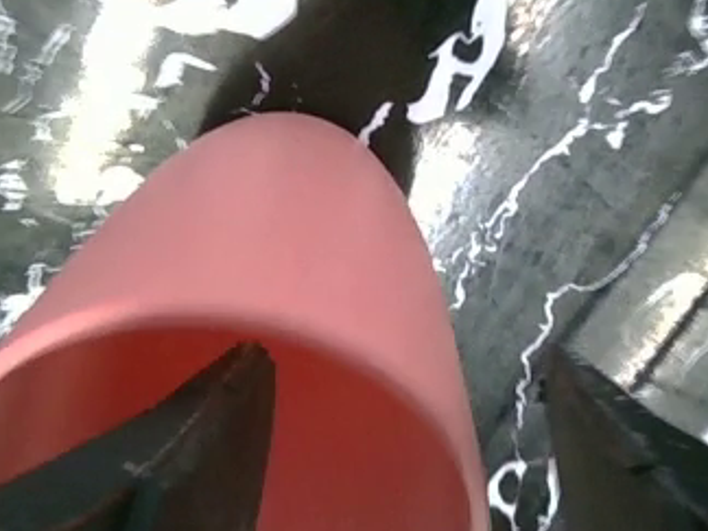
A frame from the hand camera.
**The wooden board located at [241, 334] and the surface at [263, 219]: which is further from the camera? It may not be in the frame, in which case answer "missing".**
missing

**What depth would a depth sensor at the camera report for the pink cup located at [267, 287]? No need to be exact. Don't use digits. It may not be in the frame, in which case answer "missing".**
eleven centimetres

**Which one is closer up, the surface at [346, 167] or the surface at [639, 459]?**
the surface at [639, 459]

